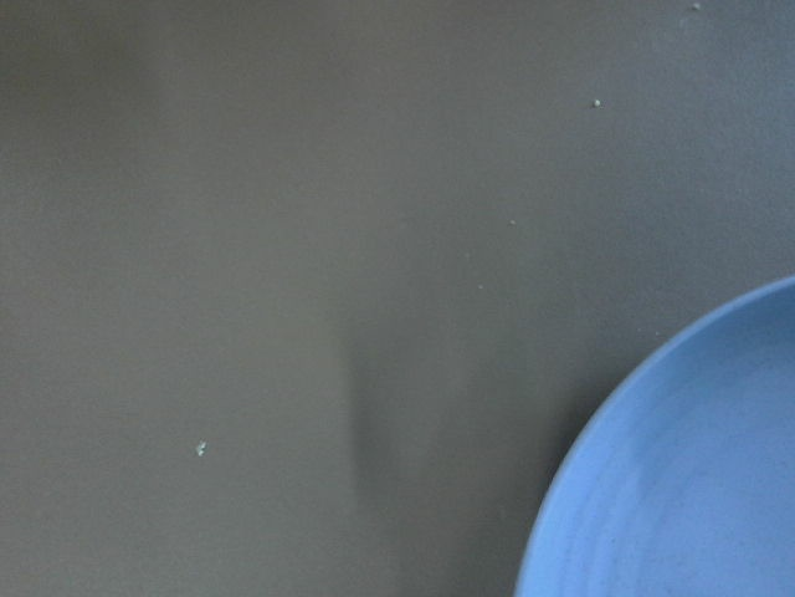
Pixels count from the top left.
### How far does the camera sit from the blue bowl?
18.5 centimeters.

